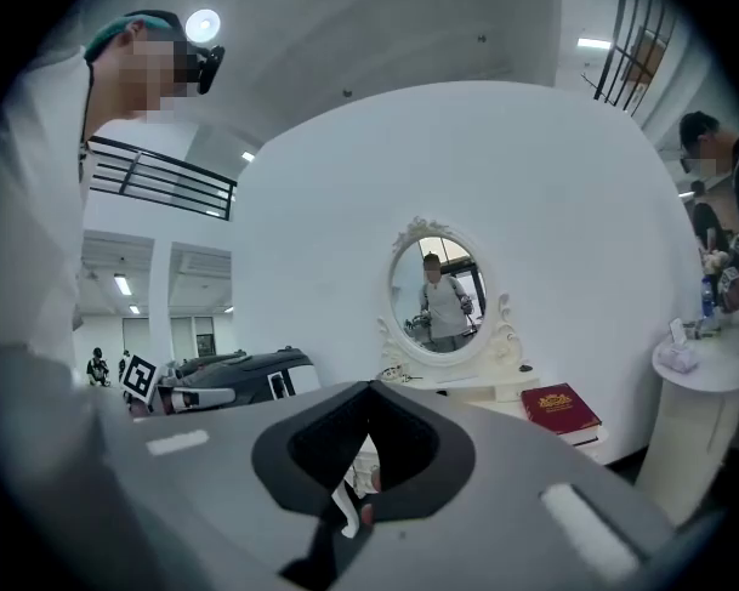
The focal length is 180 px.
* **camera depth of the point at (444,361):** 31.1 inches
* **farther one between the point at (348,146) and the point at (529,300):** the point at (348,146)
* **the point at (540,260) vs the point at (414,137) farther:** the point at (414,137)
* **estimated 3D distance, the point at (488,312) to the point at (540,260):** 12.7 inches
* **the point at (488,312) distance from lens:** 27.8 inches
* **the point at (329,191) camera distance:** 46.5 inches
